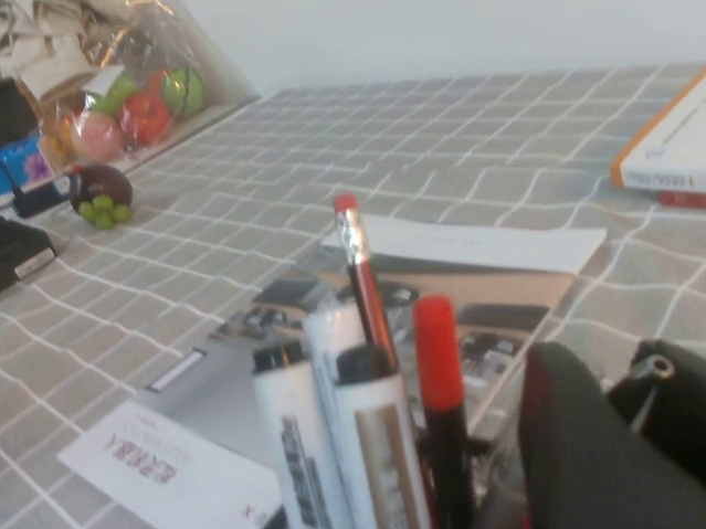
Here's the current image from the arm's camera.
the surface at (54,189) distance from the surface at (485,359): 0.775 meters
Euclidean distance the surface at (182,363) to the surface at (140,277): 0.175 meters
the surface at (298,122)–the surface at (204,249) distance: 0.334 meters
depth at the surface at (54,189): 0.936 meters
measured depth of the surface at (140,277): 0.588 meters
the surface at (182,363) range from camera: 0.440 meters
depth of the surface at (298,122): 0.879 meters
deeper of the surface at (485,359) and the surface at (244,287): the surface at (244,287)
